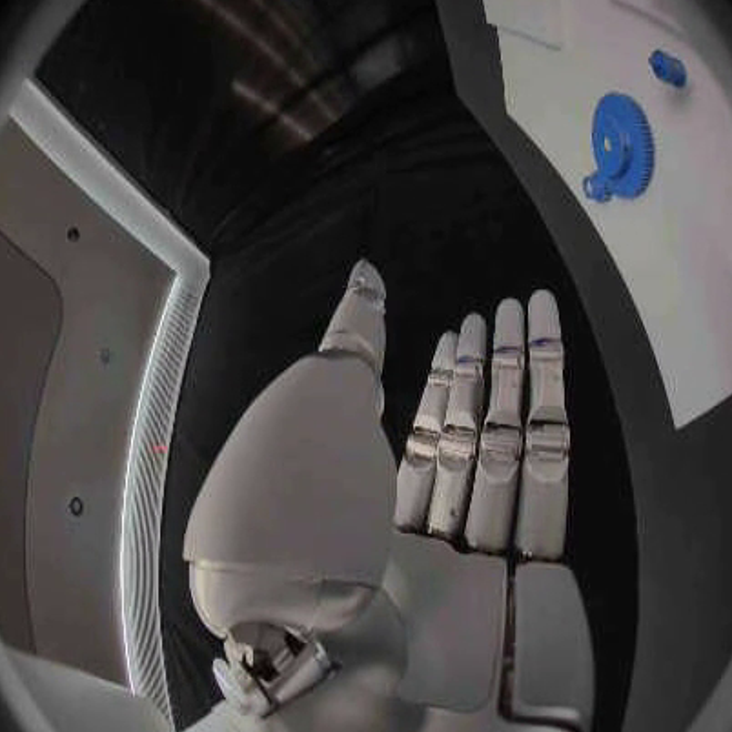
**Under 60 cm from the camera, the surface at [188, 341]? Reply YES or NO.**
NO

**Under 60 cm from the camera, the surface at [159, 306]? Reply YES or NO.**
NO

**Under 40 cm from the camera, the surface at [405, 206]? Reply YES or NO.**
NO

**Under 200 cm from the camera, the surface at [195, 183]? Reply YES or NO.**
YES

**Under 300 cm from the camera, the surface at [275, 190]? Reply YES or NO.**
YES

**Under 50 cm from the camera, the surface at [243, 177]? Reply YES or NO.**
NO

